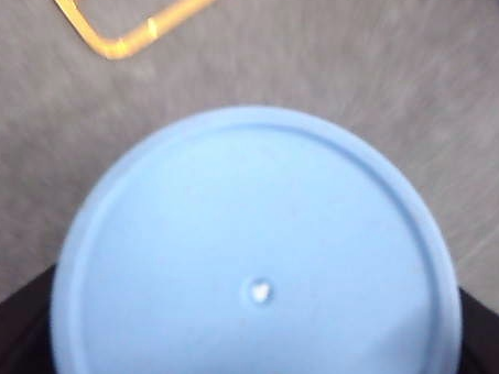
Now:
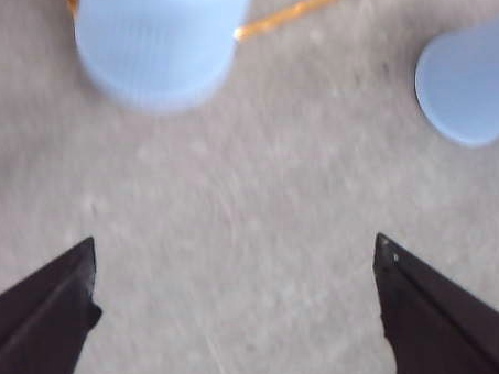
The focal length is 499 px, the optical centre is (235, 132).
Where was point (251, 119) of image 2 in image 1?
[290, 70]
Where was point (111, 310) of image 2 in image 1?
hidden
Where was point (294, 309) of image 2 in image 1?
hidden
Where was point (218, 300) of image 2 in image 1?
hidden
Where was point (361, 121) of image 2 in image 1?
[439, 47]
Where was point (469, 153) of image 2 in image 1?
out of view
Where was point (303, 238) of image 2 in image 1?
hidden
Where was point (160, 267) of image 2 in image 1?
hidden
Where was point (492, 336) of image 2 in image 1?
on the gripper
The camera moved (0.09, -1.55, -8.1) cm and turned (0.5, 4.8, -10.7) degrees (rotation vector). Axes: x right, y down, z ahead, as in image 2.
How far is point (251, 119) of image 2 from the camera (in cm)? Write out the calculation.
Same point in image 1: (290, 70)
Lens distortion: small
Corrected for the turn = (290, 70) rotated by (-0.5, -4.8, 10.7) degrees = (258, 82)
Disparity in y = 82 - 119 = -37 px
Pixels from centre = 82 - 132 = -50 px
Depth = (focal length * move down - pixels from centre * move ahead) / disparity = (499 * (-1.55) - (-50) * (-8.1)) / (-37) = (-773.45 - 405) / (-37) = -1178.45 / (-37) = 31.9 cm
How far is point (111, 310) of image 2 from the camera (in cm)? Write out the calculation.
Same point in image 1: hidden, so can't triangulate
Depth by eye: about 27.7 cm
